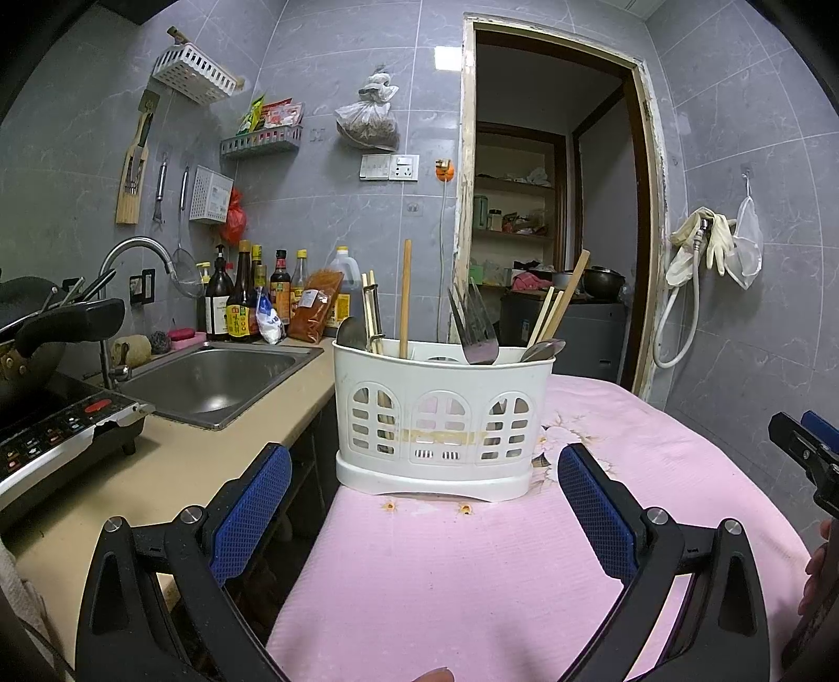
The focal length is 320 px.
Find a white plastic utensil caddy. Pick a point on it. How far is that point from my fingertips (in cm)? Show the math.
Where the fingertips would meet: at (421, 438), depth ≈ 13.1 cm
White plastic utensil caddy: at (426, 422), depth ≈ 24.5 cm
Forward = object depth − fingertip depth = 24.5 − 13.1 = 11.4 cm
Right of the fingertips ≈ 0.4 cm
Down from the fingertips ≈ 1.8 cm
Total distance = √(forward² + right² + down²) = √(11.4² + 0.4² + 1.8²) = 11.5 cm
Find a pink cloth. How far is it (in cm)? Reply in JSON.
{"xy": [502, 590], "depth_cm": 16.1}
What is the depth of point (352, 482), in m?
0.271
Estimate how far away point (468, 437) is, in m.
0.247
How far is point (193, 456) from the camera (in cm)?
26.3
